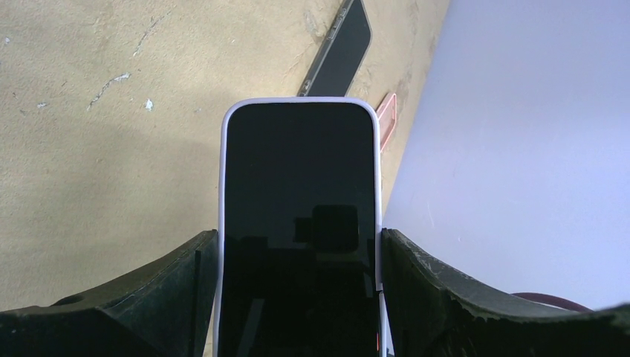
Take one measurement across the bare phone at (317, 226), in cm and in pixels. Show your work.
Physical span ≈ 7.3 cm
Edges: (219, 227), (380, 226)
Span in pixels = √((380 − 219)² + (227 − 226)²) = 161 px
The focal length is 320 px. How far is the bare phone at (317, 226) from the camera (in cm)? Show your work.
Depth = focal length × physical span ÷ span in pixels = 320 × 7.3 ÷ 161 = 14.5 cm
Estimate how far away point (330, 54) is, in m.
0.339
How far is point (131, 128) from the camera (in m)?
0.190
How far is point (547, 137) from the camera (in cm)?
64.4
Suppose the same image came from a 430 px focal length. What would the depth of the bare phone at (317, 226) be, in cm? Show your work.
Depth = focal length × physical span ÷ span in pixels = 430 × 7.3 ÷ 161 = 19.5 cm
